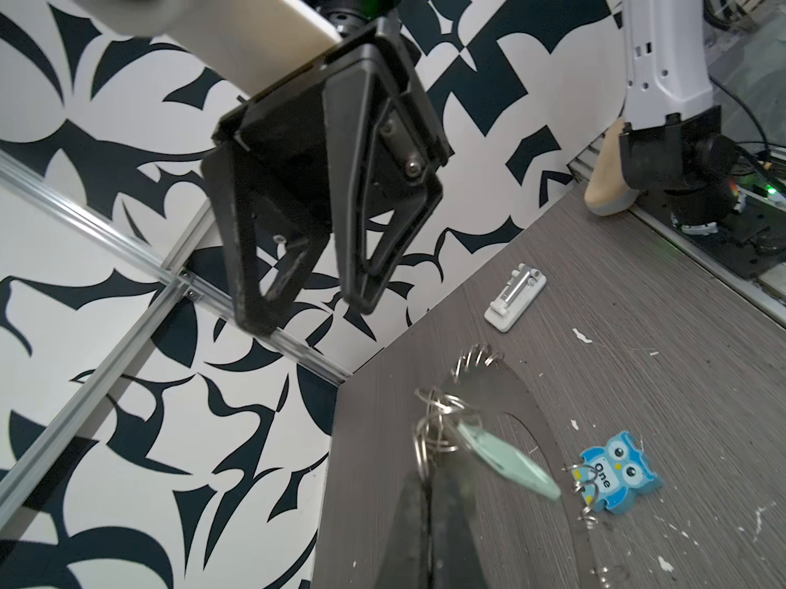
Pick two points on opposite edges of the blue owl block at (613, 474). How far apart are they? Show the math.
Actual size ≈ 6.8 cm
Edges: (583, 494), (645, 454)
Apparent size = √((645 − 583)² + (494 − 454)²) = 74 px
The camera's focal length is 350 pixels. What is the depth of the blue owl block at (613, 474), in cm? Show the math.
Distance = focal length × actual size ÷ apparent size = 350 × 6.8 ÷ 74 = 32.2 cm
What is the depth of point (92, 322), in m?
0.573
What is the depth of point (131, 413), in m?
0.546
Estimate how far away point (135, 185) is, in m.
0.637
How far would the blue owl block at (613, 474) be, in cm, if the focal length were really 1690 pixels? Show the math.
Distance = focal length × actual size ÷ apparent size = 1690 × 6.8 ÷ 74 = 155.3 cm
